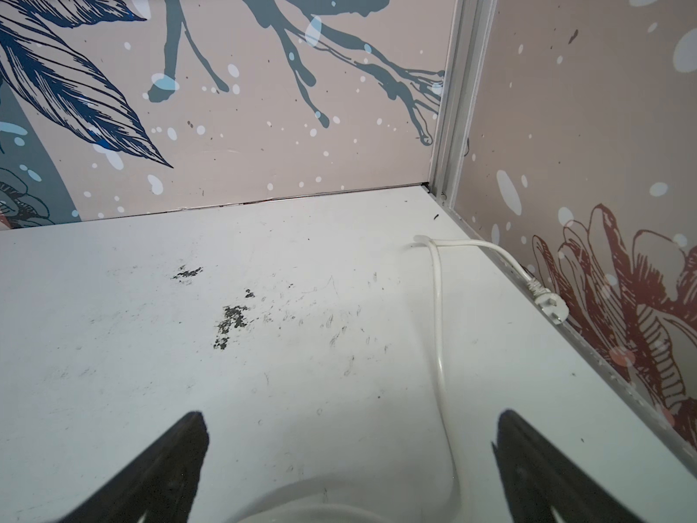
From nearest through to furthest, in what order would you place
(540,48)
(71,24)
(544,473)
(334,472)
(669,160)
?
(544,473) < (334,472) < (669,160) < (540,48) < (71,24)

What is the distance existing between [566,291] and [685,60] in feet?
0.651

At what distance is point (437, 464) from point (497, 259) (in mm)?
224

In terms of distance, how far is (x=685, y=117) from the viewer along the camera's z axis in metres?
0.194

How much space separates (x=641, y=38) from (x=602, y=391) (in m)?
0.245

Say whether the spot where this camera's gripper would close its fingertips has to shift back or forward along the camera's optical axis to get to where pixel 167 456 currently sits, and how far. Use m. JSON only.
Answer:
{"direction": "back", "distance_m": 0.019}

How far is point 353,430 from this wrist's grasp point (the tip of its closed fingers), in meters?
0.117

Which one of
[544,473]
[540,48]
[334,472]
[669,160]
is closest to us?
[544,473]

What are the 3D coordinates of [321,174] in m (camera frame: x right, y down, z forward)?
(-0.044, -0.135, 0.483)

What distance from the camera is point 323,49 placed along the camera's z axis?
0.390m

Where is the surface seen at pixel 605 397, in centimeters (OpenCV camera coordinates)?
(18.6, 9.2, 21.1)

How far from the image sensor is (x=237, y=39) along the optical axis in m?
0.367

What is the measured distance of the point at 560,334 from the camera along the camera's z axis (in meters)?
0.255

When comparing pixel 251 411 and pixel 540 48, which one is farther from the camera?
pixel 540 48

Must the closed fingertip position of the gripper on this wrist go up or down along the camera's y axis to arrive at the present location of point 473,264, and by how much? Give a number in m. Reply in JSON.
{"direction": "up", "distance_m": 0.046}

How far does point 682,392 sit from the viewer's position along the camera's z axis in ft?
0.738

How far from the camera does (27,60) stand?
33.9 cm

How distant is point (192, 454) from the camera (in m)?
0.087

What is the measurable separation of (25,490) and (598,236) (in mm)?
452

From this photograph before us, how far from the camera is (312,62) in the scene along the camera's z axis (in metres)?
0.396

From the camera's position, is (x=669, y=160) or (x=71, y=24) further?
(x=71, y=24)

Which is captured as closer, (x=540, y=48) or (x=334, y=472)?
(x=334, y=472)

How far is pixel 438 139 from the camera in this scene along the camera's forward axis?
480 millimetres

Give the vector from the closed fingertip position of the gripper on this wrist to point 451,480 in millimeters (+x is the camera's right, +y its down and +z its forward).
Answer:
(61, 72, 80)

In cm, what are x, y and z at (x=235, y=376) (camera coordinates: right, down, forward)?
(-8.7, 8.2, 22.7)

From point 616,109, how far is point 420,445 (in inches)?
11.37

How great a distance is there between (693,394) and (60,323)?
0.522m
